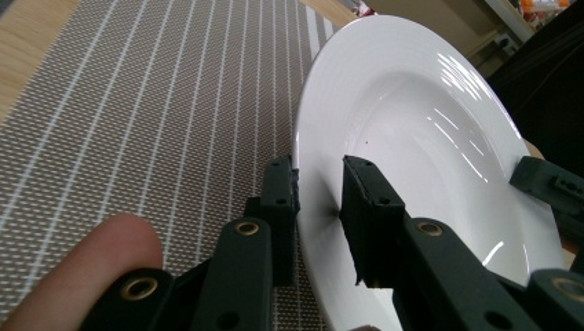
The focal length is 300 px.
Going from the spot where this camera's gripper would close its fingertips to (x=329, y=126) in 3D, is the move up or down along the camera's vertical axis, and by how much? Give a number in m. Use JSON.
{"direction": "up", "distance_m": 0.022}

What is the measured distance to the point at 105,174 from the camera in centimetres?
11.9

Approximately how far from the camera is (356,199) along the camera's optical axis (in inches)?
3.38

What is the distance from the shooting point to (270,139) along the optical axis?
18.2 cm

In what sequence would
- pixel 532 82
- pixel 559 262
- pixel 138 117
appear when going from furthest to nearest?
pixel 532 82, pixel 559 262, pixel 138 117

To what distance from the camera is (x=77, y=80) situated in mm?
130

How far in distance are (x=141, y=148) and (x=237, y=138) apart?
5.1 centimetres

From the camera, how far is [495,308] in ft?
0.157

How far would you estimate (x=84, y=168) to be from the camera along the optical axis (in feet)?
0.379

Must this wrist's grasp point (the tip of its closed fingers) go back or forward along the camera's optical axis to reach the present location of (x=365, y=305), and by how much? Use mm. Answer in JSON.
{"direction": "back", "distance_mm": 18}

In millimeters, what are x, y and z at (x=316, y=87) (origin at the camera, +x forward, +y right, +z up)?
(107, 9, 28)

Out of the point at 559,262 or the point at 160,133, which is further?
the point at 559,262

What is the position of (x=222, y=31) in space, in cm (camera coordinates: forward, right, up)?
(20.4, -4.8, 9.2)

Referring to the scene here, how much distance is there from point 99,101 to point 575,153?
5.414 feet

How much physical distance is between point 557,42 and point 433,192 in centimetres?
157.7

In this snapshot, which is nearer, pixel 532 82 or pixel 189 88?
pixel 189 88

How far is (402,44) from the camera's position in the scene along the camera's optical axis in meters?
0.176

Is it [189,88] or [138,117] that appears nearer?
[138,117]

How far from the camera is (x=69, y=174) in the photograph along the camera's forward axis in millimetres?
112

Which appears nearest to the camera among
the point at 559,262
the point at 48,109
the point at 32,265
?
the point at 32,265

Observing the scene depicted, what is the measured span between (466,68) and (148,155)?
0.209 meters

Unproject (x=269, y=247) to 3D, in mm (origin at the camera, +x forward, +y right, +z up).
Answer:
(66, -5, -18)

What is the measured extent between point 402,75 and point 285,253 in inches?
5.62

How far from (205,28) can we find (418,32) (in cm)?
13.5

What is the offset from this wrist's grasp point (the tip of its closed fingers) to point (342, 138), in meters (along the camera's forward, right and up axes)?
(0.008, 0.011, 0.018)

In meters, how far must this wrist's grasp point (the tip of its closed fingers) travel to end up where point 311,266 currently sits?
0.035

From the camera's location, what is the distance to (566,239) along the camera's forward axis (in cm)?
22.0
